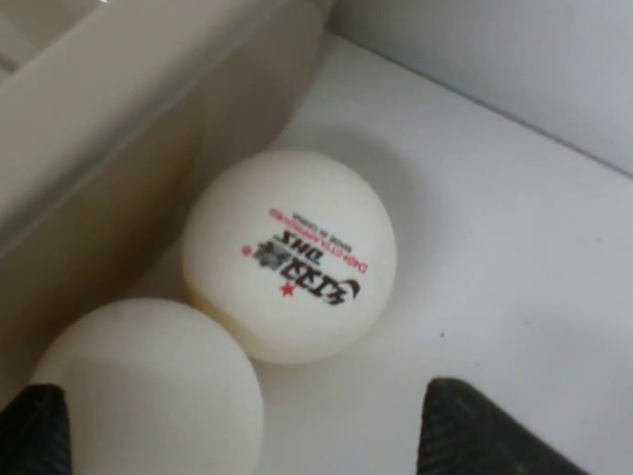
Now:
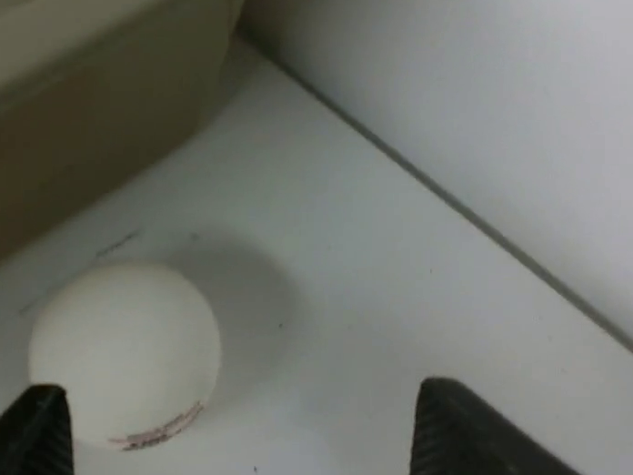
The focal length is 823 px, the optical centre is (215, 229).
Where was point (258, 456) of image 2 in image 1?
hidden
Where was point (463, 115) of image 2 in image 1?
[596, 54]
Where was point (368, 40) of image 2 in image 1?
out of view
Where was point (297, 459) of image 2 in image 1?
hidden
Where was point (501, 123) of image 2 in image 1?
out of view
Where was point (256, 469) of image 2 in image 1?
out of view
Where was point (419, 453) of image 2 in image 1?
on the gripper
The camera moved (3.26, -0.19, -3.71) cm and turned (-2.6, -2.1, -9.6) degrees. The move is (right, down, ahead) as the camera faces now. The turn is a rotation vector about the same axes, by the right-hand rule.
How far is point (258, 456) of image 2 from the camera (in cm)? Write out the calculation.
In image 1: hidden, so can't triangulate
Estimated depth ≈ 18.3 cm
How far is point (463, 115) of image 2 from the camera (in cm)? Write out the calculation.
In image 1: (596, 54)
Lens distortion: small
With the camera's turn undone = (596, 54) rotated by (2.6, 2.1, 9.6) degrees = (665, 82)
Parallax in x = 665 − 463 = 202 px
Pixels from centre = 665 − 215 = 450 px
Depth = (focal length × move right − pixels from centre × move ahead) ÷ parallax = (823 × 3.26 − 450 × (-3.71)) ÷ 202 = (2682.98 − (-1669.5)) ÷ 202 = 4352.48 ÷ 202 = 21.5 cm
